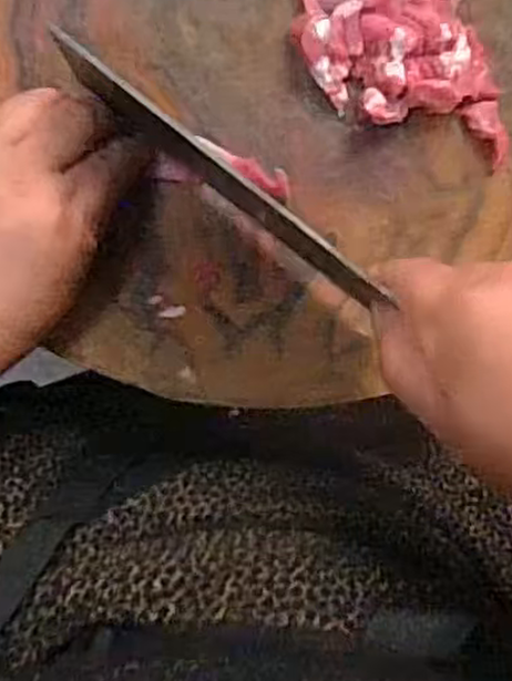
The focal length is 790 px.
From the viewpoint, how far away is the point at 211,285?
1.285 ft

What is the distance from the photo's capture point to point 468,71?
0.385 metres

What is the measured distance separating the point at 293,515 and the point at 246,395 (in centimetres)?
6.6

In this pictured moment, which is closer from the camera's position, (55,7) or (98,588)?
(98,588)

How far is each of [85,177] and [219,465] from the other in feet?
0.495

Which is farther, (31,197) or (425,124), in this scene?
(425,124)

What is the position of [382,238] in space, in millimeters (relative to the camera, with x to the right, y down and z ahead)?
(65, -52, 400)

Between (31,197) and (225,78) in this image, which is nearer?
(31,197)

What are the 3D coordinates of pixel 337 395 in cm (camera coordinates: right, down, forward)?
(4.1, 2.7, 39.5)

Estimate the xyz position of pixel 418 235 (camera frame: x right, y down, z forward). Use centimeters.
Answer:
(8.4, -5.4, 40.1)

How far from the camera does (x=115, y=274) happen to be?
0.385 meters

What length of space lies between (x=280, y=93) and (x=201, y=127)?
0.044 meters

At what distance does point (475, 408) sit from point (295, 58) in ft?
0.694

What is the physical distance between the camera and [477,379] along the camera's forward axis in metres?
0.263

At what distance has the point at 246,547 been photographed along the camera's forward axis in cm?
33.3

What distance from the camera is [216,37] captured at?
385 millimetres

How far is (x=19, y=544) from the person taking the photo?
1.207 ft

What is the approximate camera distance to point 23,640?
0.296 m

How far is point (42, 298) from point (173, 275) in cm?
8.0

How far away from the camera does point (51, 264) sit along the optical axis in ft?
1.051

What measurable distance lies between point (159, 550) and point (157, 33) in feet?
0.790
